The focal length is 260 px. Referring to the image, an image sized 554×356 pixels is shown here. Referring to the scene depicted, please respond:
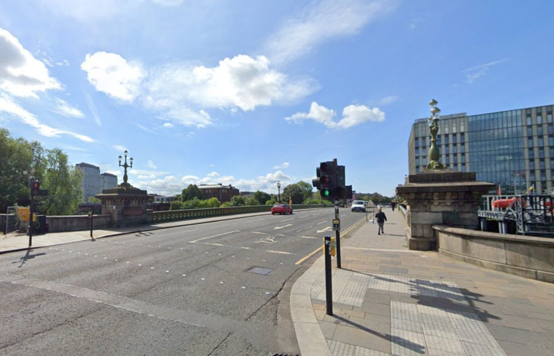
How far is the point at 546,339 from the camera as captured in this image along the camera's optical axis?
12.2ft

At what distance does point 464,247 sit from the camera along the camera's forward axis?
26.6 feet

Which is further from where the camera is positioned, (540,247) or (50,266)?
(50,266)

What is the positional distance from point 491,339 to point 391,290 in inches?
84.3

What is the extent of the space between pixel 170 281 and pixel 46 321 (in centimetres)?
253

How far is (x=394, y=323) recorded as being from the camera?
4309 mm

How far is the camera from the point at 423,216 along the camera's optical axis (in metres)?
9.94

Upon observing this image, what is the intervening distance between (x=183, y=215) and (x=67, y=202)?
74.0 ft

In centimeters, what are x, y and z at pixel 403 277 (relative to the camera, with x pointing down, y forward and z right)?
(257, 683, 329)

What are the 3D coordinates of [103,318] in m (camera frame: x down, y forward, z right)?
(2.46, 4.61, -3.04)

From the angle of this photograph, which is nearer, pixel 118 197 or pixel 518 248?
pixel 518 248

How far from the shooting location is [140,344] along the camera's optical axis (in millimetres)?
3801

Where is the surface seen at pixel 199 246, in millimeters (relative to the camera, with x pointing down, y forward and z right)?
(2999, 11438, -3386)

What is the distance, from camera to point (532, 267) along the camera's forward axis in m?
6.33

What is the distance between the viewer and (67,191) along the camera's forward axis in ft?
123

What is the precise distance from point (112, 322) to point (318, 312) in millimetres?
3566

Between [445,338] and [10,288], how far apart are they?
898 cm

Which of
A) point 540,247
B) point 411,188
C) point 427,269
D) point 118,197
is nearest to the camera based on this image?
point 540,247

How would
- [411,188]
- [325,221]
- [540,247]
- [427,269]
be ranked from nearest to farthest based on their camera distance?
[540,247] → [427,269] → [411,188] → [325,221]

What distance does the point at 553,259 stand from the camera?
6.01m

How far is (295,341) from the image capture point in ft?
13.0

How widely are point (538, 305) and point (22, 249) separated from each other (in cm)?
1683
